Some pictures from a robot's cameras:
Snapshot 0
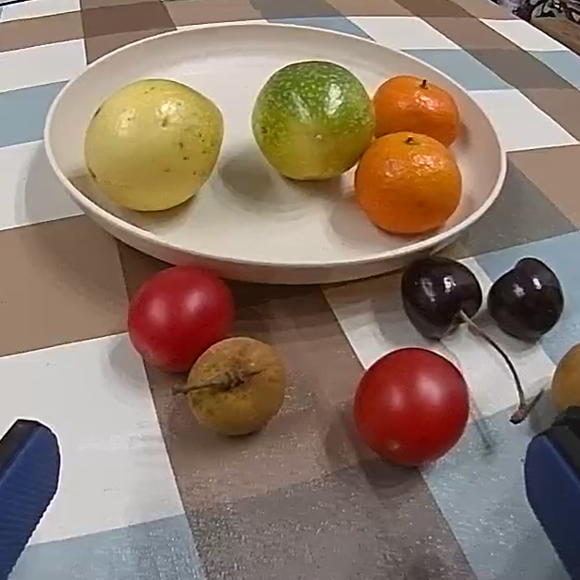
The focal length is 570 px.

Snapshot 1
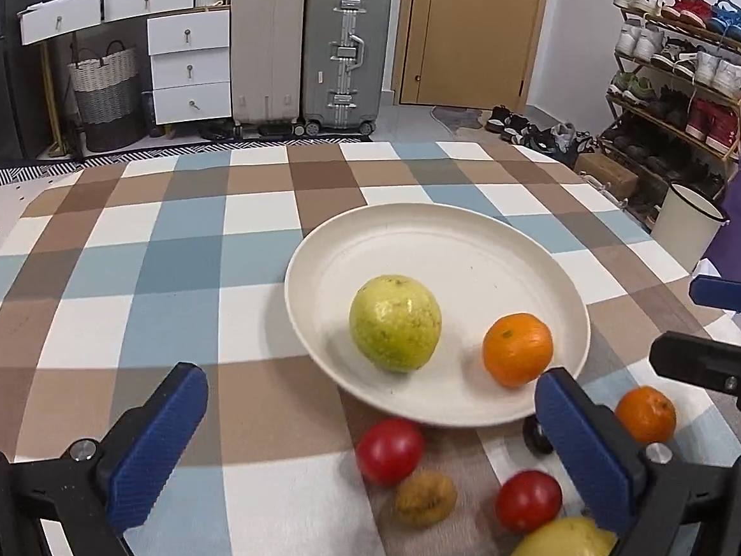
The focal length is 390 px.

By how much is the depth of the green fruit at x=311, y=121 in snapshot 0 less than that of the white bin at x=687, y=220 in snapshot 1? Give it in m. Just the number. 0.864
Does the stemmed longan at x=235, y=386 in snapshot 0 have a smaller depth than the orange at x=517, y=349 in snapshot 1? Yes.
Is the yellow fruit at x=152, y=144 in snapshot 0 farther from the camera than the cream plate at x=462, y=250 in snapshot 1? No.
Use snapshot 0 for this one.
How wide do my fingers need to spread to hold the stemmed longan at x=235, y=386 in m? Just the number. 0.029
